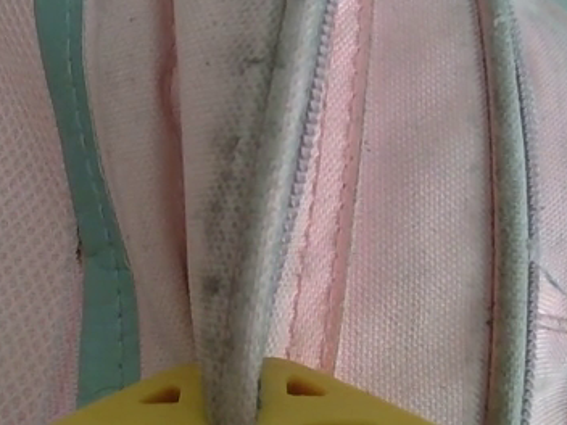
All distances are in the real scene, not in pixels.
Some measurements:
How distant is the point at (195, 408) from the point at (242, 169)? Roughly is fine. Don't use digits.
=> three centimetres
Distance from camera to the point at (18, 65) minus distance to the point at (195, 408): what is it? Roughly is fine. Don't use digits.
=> five centimetres
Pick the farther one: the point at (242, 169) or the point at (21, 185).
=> the point at (21, 185)
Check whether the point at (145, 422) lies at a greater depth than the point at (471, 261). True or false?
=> false
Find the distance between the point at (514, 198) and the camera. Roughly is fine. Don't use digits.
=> twelve centimetres
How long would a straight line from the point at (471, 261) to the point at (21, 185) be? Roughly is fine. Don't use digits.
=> nine centimetres
